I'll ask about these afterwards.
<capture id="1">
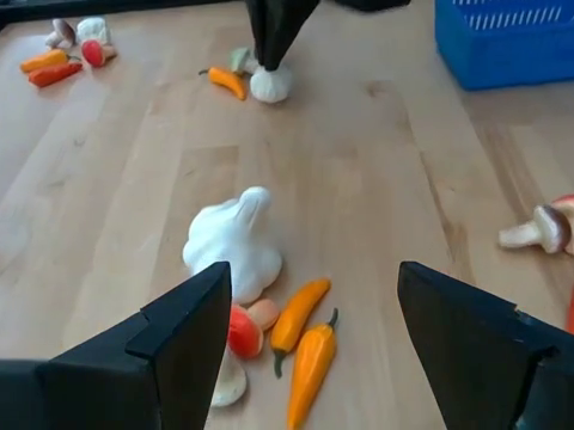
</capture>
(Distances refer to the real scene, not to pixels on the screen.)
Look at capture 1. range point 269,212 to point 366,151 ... 93 mm
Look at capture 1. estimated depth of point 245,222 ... 198 mm
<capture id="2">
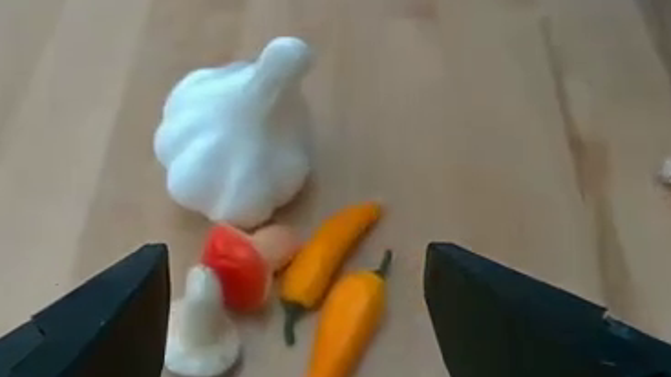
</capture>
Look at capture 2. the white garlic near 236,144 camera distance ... 193 mm
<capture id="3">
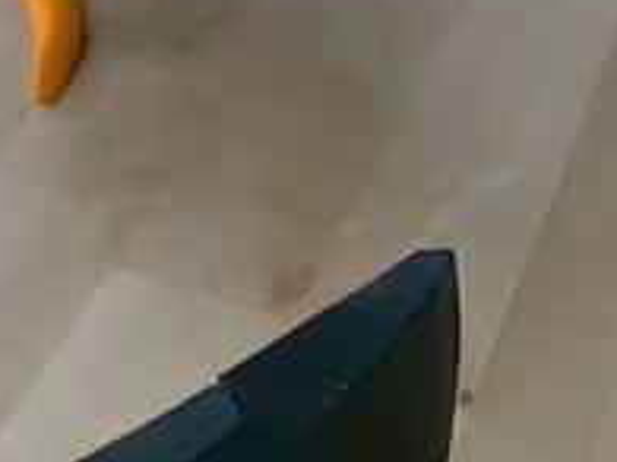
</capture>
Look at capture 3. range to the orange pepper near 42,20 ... 305 mm
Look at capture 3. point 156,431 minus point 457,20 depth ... -225 mm
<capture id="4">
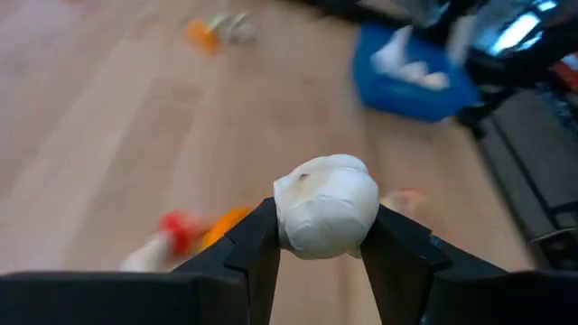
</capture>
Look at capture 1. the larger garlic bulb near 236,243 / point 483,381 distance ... 147 mm
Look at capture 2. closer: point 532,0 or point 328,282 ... Point 328,282
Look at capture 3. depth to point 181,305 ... 258 mm
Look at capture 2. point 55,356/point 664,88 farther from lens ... Point 664,88
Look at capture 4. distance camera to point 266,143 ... 287 mm
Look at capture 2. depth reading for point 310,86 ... 262 mm
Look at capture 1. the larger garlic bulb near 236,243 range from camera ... 203 mm
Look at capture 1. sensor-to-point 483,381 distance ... 70 mm
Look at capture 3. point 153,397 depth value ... 246 mm
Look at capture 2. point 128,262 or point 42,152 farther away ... Point 42,152
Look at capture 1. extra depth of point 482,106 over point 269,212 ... 52 mm
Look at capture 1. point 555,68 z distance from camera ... 320 mm
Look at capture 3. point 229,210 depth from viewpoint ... 272 mm
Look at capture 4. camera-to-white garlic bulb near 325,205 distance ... 84 mm
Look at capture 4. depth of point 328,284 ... 221 mm
